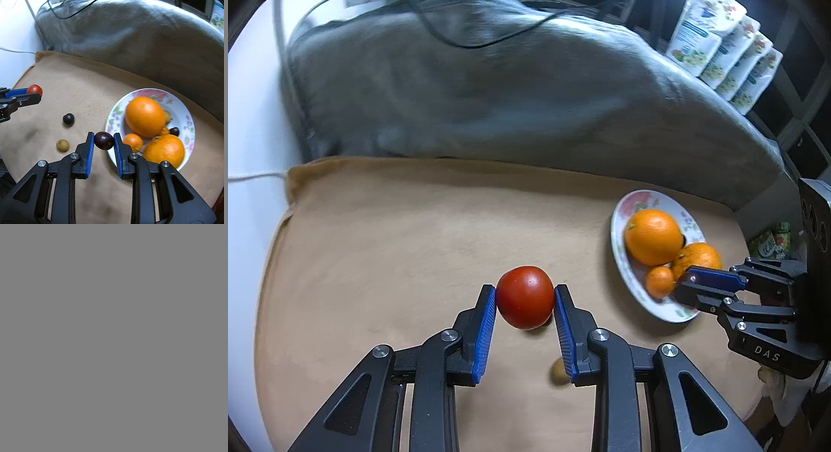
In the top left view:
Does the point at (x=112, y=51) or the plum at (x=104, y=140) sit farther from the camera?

point at (x=112, y=51)

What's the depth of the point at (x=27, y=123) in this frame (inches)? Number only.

9.2

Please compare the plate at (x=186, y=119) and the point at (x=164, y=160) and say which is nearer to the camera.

point at (x=164, y=160)

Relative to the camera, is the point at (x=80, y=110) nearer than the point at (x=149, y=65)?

no

